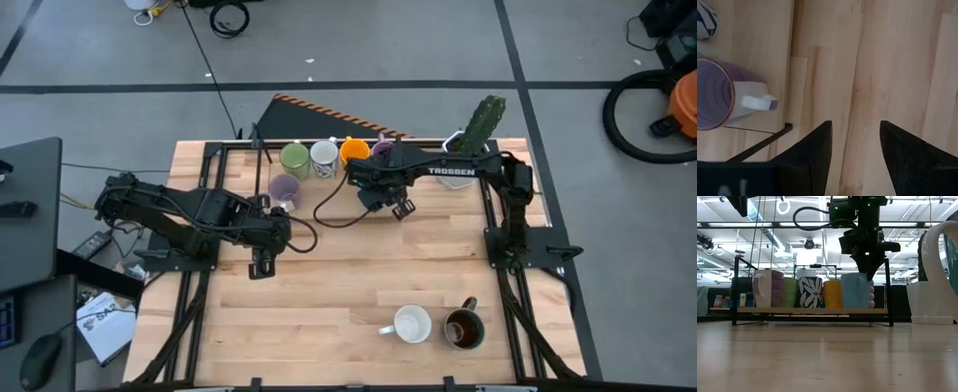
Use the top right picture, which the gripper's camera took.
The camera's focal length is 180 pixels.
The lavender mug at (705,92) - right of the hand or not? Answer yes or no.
no

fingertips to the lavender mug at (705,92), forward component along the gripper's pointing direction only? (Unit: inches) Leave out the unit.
5.3

